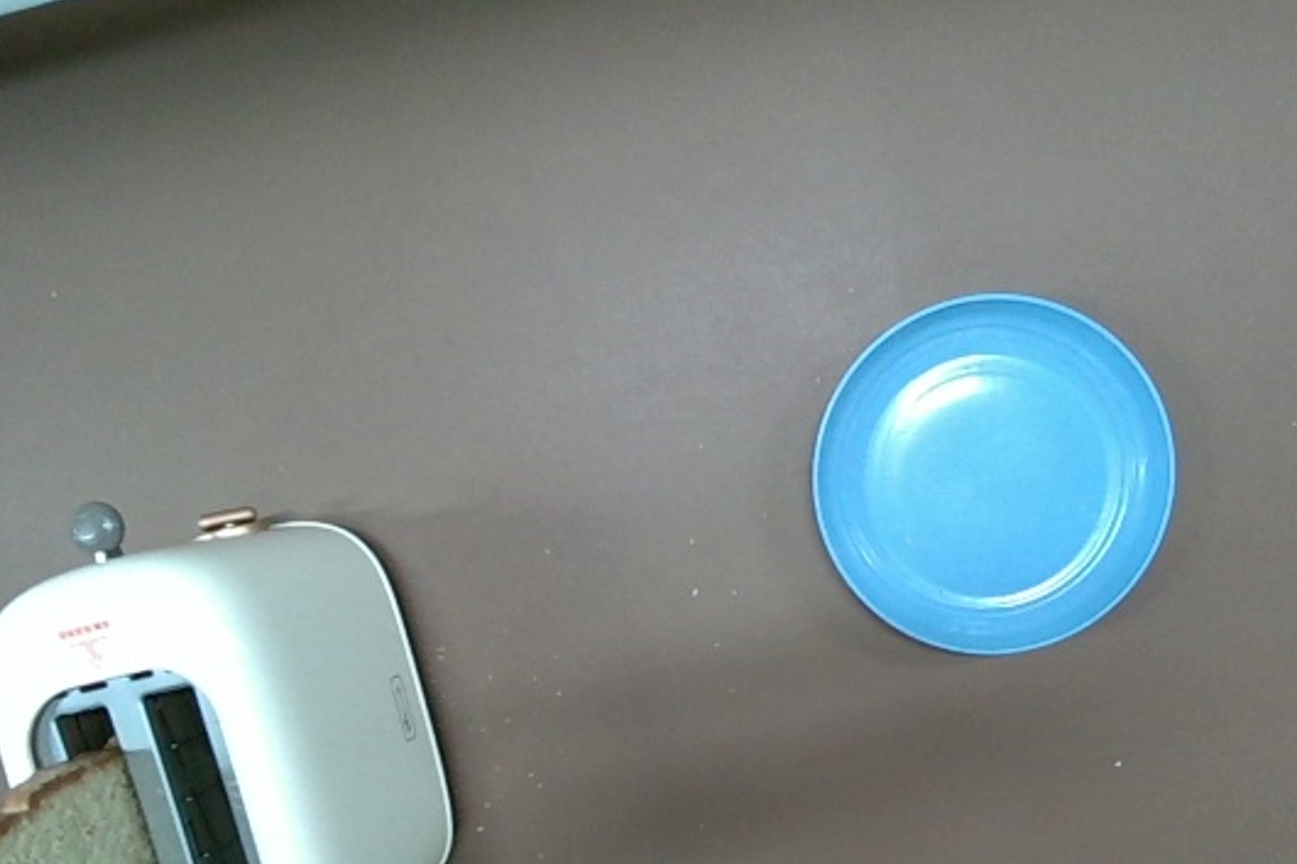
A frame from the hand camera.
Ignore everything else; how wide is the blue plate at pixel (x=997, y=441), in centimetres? about 19.7 centimetres
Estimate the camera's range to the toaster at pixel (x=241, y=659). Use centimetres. about 41.2 centimetres
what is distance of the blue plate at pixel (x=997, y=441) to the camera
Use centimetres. about 53.4 centimetres
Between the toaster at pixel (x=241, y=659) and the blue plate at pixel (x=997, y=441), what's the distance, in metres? about 0.397 metres
